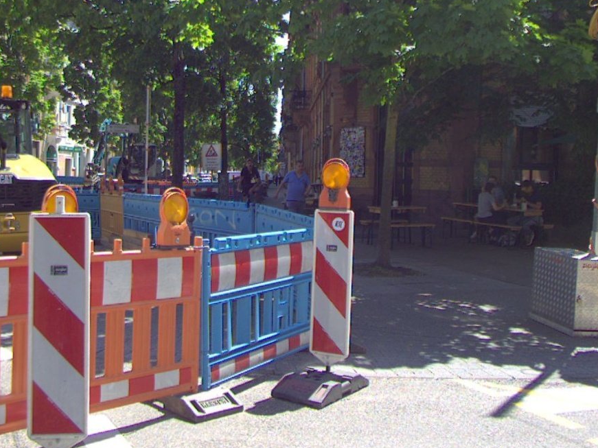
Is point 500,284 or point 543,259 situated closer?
point 500,284

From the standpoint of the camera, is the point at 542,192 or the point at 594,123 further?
the point at 542,192

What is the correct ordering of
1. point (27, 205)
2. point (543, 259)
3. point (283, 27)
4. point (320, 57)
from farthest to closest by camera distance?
point (543, 259) > point (320, 57) > point (283, 27) > point (27, 205)

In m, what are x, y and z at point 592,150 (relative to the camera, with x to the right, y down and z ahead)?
(6.33, -1.59, 15.91)

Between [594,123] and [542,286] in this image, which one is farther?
[594,123]

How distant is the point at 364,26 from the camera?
8845 mm

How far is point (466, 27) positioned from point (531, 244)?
7.33 meters

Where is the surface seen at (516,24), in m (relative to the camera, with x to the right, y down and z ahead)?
(2.63, -2.37, 8.67)

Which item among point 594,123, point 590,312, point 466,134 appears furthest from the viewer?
point 466,134

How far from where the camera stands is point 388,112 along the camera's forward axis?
19957 mm

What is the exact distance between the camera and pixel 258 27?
9.84 meters

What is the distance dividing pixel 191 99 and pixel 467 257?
11.5 m

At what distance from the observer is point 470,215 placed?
627 inches

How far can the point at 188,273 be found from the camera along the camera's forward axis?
13.9 feet

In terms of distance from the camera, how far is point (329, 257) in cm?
578

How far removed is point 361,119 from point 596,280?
13.1m

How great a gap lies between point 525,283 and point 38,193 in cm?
682

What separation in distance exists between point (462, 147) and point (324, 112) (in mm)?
9881

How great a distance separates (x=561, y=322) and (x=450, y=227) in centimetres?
1006

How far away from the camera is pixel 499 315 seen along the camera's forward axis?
312 inches

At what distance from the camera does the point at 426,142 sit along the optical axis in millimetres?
15879

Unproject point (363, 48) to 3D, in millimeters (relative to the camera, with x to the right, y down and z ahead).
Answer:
(869, -2363, 9532)

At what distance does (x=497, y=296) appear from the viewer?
29.2 ft
